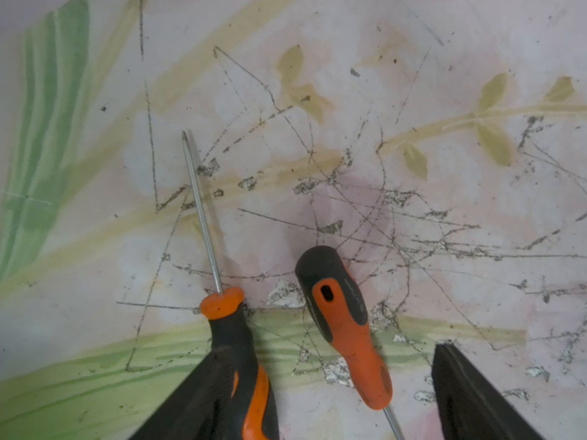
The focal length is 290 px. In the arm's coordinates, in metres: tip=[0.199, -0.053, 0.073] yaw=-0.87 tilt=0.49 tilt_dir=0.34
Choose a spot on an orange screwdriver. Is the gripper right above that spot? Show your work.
Orange screwdriver: at (343, 327)
Spot straight below the gripper: (318, 317)
Offset right in the image: about 0.011 m
Offset up in the image: about -0.005 m
Image right, in the arm's axes = (cos(yaw), sin(yaw)) = (cos(-0.87), sin(-0.87)) = (0.645, -0.764)
Image up, in the arm's axes = (-sin(yaw), cos(yaw)) = (0.764, 0.645)
Move = offset right * image right + offset up * image up = 0.011 * (0.645, -0.764) + (-0.005) * (0.764, 0.645) = (0.003, -0.012) m
New position = tip + move = (0.199, -0.053) + (0.003, -0.012) = (0.202, -0.065) m
Distance to move = sqrt(0.003^2 + (-0.012)^2) = 0.012 m
Lined up (within 0.02 m)? 0.012 < 0.02, so yes
